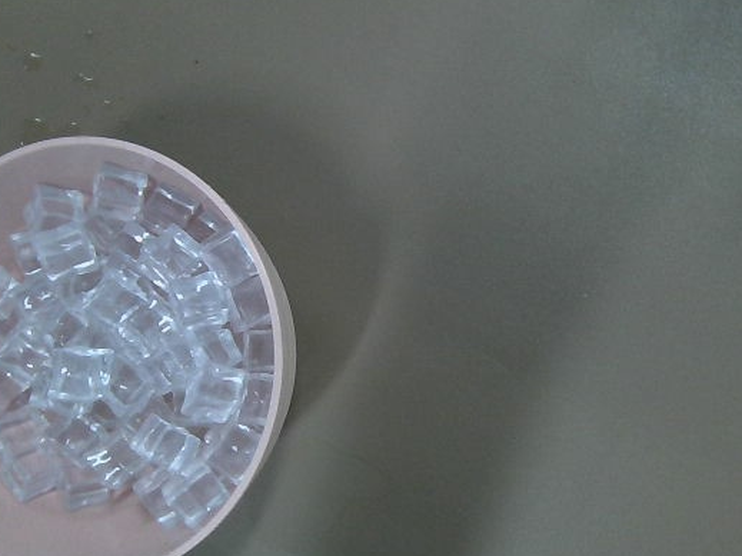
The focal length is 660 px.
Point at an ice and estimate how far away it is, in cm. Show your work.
Position in the image: (228, 255)
Opposite edges: (216, 234), (239, 281)
Size in pixels = sqrt((239 - 216)**2 + (281 - 234)**2) = 52 px
Real size ~ 2.5 cm
Distance = focal length * real size / size in pixels = 660 * 2.5 / 52 = 31.7 cm
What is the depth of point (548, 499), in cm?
34.7
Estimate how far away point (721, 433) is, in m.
0.333
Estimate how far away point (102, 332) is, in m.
0.328
